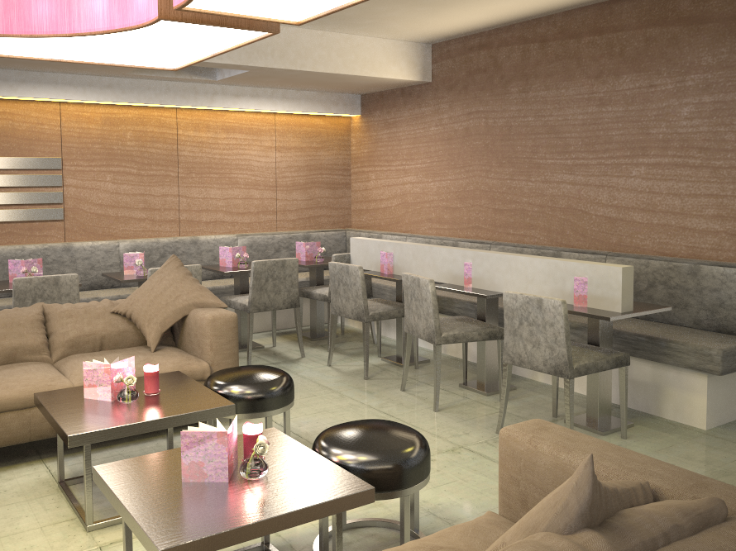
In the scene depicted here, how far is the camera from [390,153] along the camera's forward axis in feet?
22.4

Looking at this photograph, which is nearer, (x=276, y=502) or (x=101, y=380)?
(x=276, y=502)

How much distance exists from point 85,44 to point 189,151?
346cm

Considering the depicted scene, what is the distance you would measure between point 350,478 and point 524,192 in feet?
12.0

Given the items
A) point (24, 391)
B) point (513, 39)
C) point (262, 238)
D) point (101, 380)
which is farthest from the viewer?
point (262, 238)

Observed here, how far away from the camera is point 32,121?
567 centimetres

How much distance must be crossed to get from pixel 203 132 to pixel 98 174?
0.99 meters

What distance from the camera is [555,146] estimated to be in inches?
205

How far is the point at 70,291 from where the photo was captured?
4557 millimetres

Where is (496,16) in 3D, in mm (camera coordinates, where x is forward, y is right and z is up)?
(5183, 927, 1865)

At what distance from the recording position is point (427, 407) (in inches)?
171

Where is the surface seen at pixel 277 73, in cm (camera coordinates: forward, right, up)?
(570, -72, 160)

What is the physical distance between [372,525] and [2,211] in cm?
421

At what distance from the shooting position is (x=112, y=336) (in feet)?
13.2

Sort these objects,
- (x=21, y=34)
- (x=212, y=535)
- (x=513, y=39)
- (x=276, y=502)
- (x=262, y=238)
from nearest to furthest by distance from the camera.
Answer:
(x=212, y=535) → (x=276, y=502) → (x=21, y=34) → (x=513, y=39) → (x=262, y=238)

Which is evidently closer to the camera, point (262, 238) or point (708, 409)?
point (708, 409)

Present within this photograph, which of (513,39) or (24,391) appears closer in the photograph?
(24,391)

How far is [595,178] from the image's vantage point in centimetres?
494

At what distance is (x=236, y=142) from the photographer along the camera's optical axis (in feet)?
21.9

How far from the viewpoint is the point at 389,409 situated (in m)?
4.30

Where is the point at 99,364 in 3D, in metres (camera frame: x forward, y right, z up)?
(3.08, -1.13, -0.37)

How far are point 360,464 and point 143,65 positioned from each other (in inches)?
89.7

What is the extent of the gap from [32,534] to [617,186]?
3864 millimetres
